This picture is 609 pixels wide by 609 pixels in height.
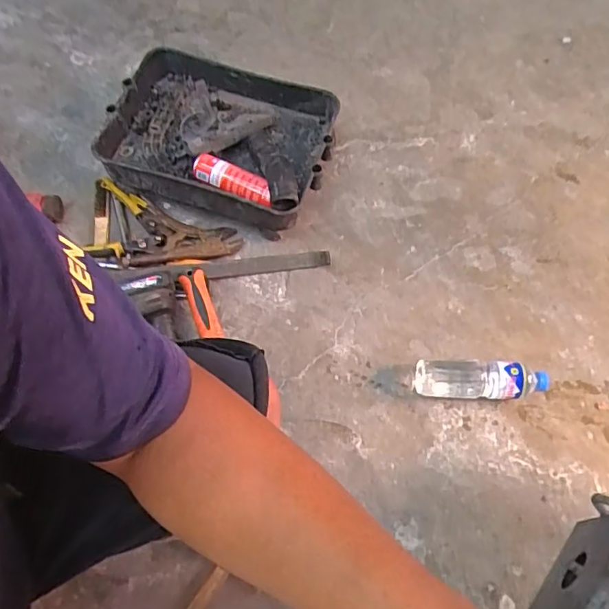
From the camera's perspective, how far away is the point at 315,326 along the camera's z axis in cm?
94.8

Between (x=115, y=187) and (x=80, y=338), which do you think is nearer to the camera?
(x=80, y=338)

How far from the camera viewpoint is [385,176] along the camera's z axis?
1077 millimetres

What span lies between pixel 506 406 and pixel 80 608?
2.336 feet

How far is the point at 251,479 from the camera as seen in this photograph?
1.079 ft

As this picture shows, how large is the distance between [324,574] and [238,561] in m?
0.057

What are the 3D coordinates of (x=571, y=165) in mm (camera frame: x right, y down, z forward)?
(557, -290, 1130)

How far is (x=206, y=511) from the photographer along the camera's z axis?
32.7 cm

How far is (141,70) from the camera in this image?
41.62 inches

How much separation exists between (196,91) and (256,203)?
0.913 feet

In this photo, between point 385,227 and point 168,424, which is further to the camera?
point 385,227

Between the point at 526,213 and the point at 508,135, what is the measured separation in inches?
7.79

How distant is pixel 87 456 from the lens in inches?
13.45

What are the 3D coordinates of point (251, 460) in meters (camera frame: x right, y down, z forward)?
(-0.033, 0.097, 0.336)

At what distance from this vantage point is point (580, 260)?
1.019 m

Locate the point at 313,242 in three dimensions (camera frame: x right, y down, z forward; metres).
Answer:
(0.016, -0.115, 1.005)

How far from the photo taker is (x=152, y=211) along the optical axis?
994 mm

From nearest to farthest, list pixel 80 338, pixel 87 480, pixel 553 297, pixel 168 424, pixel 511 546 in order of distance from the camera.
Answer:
pixel 80 338 → pixel 168 424 → pixel 87 480 → pixel 511 546 → pixel 553 297

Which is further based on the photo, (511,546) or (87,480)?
(511,546)

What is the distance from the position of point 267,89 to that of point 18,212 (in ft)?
2.787

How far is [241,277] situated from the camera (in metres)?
0.976

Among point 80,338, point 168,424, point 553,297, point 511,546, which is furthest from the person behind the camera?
point 553,297

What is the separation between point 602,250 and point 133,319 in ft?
3.219
